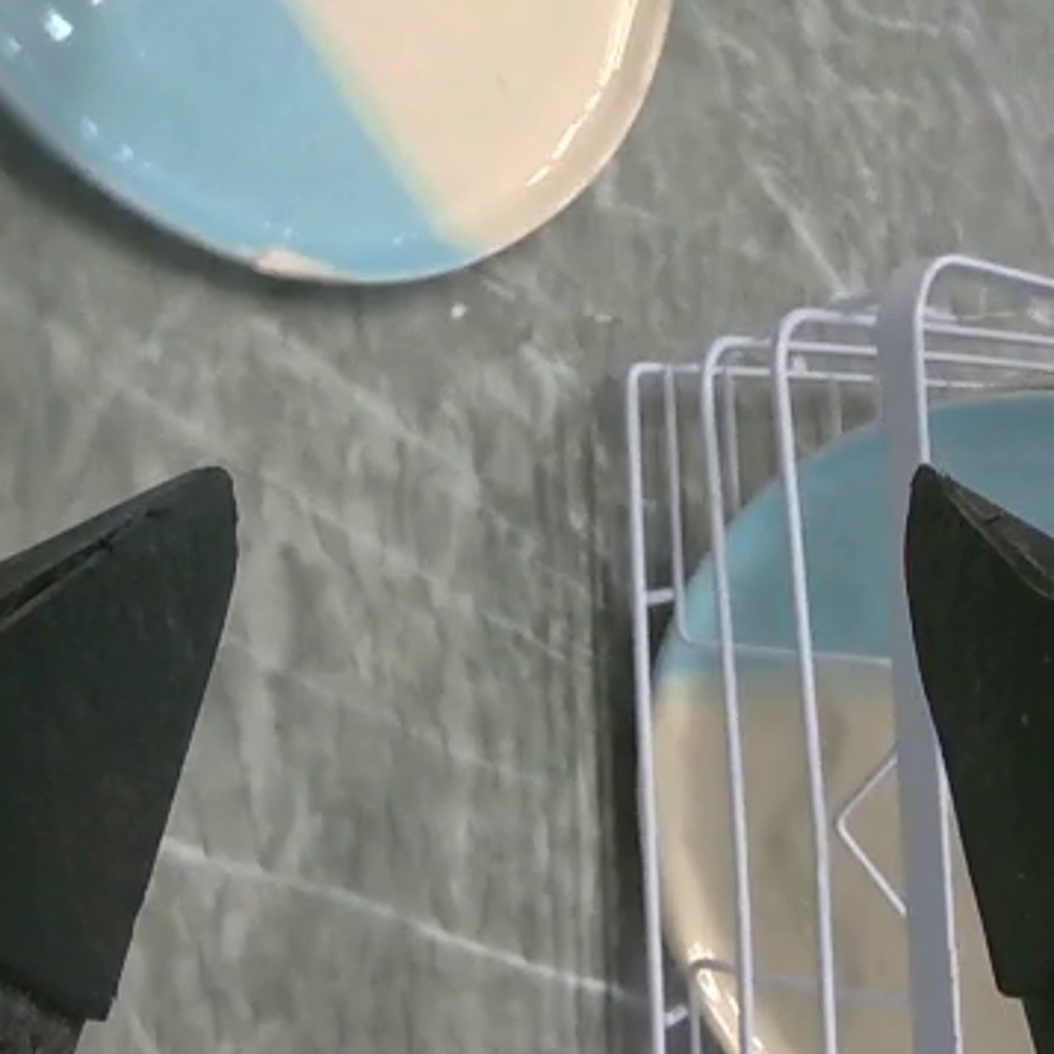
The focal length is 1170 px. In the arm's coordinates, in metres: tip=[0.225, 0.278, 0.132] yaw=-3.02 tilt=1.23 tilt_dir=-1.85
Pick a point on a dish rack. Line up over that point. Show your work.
Dish rack: pixel (742, 408)
Where the gripper would land: (125, 522)
Error right in the picture ≈ 0.209 m
Error up in the picture ≈ 0.044 m
Picture right, in the arm's axes = (cos(yaw), sin(yaw)) = (cos(-3.02), sin(-3.02)) = (-0.993, -0.121)
Picture up, in the arm's axes = (-sin(yaw), cos(yaw)) = (0.121, -0.993)
Move = error right · picture right + error up · picture up = 0.209 · (-0.993, -0.121) + 0.044 · (0.121, -0.993) = (-0.202, -0.069) m
Goal = tip + move = (0.225, 0.278) + (-0.202, -0.069) = (0.023, 0.209) m
Distance to move = √((-0.202)² + (-0.069)²) = 0.213 m
Lined up to begin with (within 0.02 m)? 0.213 ≥ 0.02, so no
